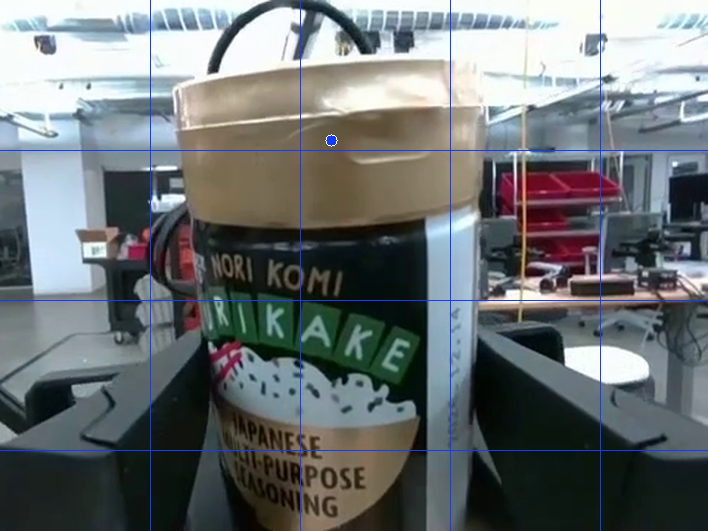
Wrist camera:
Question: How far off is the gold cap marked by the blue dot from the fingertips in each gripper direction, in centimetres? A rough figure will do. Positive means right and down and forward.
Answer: +0, -5, -3

